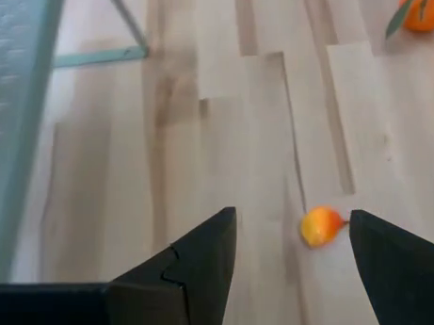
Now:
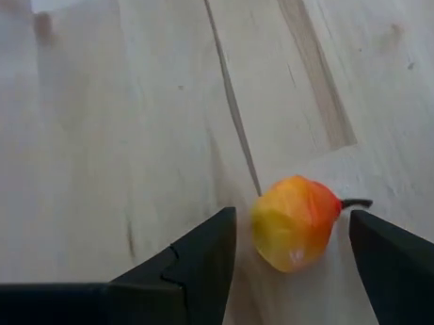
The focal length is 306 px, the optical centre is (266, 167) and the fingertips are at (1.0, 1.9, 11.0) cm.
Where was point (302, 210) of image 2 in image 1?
[324, 222]
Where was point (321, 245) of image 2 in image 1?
[331, 237]
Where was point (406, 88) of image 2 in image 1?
[385, 170]
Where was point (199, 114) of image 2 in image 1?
[280, 167]
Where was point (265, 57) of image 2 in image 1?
[317, 142]
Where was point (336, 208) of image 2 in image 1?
[340, 224]
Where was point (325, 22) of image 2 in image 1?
[349, 128]
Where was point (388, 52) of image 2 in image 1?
[378, 149]
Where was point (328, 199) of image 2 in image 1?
[338, 219]
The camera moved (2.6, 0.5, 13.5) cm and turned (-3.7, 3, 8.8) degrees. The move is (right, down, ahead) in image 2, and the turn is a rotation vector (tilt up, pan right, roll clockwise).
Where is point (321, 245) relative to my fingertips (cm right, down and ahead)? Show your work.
Same point in image 1: (331, 237)
Lens distortion: small
Corrected for the turn = (331, 237) rotated by (3.7, -3, -8.8) degrees = (322, 207)
Parallax in y = 207 - 245 = -38 px
Pixels from centre = 207 - 167 = 40 px
Depth = (focal length * move down - pixels from centre * move ahead) / parallax = (306 * 0.5 - 40 * 13.5) / (-38) = (153 - 540) / (-38) = -387 / (-38) = 10.2 cm
Right of the camera = (x - centre x) * depth / focal length = (321 - 266) * 10.2 / 306 = 1.8 cm
Down from the camera = (y - centre y) * depth / focal length = (245 - 167) * 10.2 / 306 = 2.6 cm
From the fingertips = (right, down, depth) - fingertips = (1.8, 2.6, 10.2) - (1.0, 1.9, 11.0) = (0.8, 0.7, -0.8) cm
Is that point where the fingertips would close? yes
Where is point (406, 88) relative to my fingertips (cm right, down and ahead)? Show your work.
Same point in image 1: (385, 170)
Lens distortion: small
Corrected for the turn = (385, 170) rotated by (3.7, -3, -8.8) degrees = (365, 134)
Parallax in y = 134 - 88 = 46 px
Pixels from centre = 134 - 167 = -33 px
Depth = (focal length * move down - pixels from centre * move ahead) / parallax = (306 * 0.5 - (-33) * 13.5) / 46 = (153 - (-445.5)) / 46 = 598.5 / 46 = 13.0 cm
Right of the camera = (x - centre x) * depth / focal length = (406 - 266) * 13.0 / 306 = 5.9 cm
Down from the camera = (y - centre y) * depth / focal length = (88 - 167) * 13.0 / 306 = -3.4 cm
From the fingertips = (right, down, depth) - fingertips = (5.9, -3.4, 13.0) - (1.0, 1.9, 11.0) = (4.9, -5.3, 2.0) cm
Is that point where the fingertips would close? no
